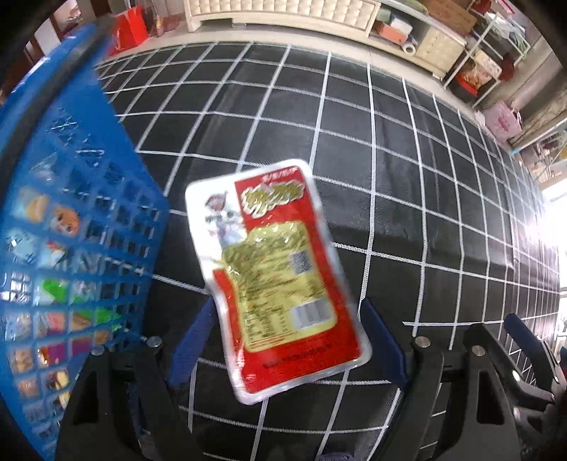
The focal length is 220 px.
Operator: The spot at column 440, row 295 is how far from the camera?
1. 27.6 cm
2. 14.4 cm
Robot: 2
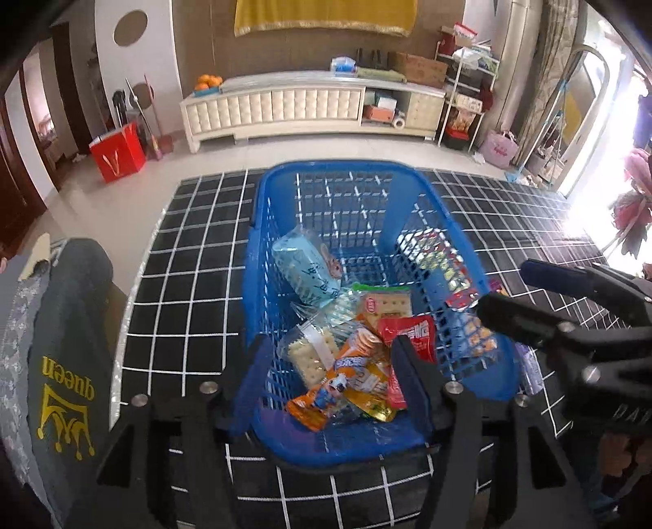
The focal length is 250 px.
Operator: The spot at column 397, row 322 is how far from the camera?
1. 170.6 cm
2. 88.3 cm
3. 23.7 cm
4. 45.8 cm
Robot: 3
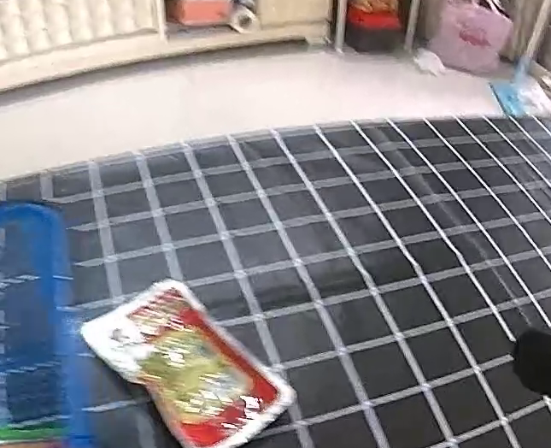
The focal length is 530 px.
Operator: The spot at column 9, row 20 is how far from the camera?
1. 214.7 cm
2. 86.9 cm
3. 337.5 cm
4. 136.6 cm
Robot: 4
